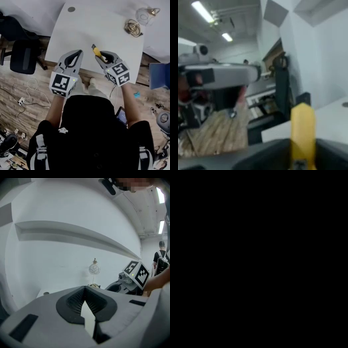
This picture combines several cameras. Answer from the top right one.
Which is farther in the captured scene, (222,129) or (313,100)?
(222,129)

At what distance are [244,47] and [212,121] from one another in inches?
220.95

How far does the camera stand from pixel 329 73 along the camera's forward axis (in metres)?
0.678

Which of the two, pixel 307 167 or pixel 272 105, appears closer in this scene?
pixel 307 167

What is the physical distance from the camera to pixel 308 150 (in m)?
0.091

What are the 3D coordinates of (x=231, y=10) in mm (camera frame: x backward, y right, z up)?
(-2862, -1091, 2195)

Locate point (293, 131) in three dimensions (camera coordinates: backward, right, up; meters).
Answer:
(-0.105, 0.033, -0.053)

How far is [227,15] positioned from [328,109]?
3870 millimetres

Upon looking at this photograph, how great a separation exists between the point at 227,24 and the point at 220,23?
1.282 feet

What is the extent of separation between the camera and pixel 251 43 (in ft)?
23.740

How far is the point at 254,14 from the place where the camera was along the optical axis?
401.7 centimetres

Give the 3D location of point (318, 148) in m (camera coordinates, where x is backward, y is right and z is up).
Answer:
(-0.086, 0.056, -0.071)

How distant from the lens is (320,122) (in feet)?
1.404

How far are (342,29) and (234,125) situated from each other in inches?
103.72

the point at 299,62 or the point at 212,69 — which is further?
the point at 299,62

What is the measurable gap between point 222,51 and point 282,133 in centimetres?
776.1

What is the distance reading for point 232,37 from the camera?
22.988ft

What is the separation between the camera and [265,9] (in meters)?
0.856

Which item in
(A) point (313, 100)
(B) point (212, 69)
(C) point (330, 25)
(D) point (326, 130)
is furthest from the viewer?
(A) point (313, 100)

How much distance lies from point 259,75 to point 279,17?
0.960 m

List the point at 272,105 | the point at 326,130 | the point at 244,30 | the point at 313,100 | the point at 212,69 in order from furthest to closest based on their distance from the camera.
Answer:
the point at 244,30 > the point at 272,105 > the point at 313,100 > the point at 326,130 > the point at 212,69

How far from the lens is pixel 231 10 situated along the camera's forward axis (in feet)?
9.271

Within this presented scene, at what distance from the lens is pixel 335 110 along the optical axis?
46.3 centimetres
